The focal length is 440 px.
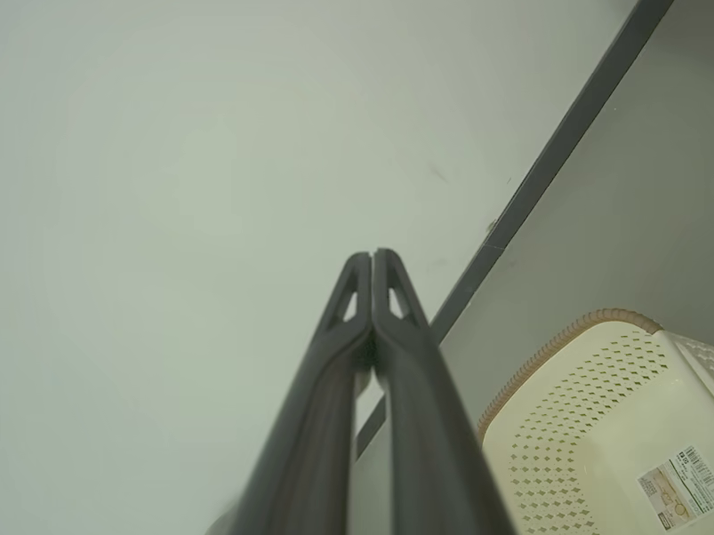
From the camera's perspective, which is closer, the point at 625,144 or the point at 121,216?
the point at 625,144

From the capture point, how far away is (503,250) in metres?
0.680

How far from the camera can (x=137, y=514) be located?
3.044ft

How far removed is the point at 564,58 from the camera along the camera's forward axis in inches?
21.43

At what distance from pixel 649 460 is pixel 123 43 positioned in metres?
0.691

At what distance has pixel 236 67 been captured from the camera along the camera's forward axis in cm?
48.9

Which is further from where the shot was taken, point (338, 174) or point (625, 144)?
point (338, 174)

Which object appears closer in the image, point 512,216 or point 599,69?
point 599,69

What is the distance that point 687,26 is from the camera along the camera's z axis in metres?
0.445

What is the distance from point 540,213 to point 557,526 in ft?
1.254

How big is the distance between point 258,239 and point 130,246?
18.9 cm

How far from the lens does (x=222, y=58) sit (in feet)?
1.572

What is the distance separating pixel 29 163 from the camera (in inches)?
20.75

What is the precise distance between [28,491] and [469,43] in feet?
3.496

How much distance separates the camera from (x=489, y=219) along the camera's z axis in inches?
28.03

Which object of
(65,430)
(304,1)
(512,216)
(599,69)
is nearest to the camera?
(304,1)

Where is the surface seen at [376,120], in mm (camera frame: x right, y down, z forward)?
(27, -193, 564)

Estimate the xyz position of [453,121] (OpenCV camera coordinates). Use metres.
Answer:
(0.132, -0.199, 0.584)

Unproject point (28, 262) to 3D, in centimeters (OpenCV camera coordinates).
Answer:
(-48.8, -0.7, 63.2)

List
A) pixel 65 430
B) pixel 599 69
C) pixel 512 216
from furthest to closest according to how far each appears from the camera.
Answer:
1. pixel 65 430
2. pixel 512 216
3. pixel 599 69

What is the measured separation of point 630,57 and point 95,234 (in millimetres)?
743

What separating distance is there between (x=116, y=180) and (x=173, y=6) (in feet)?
0.789

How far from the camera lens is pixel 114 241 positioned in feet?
2.078
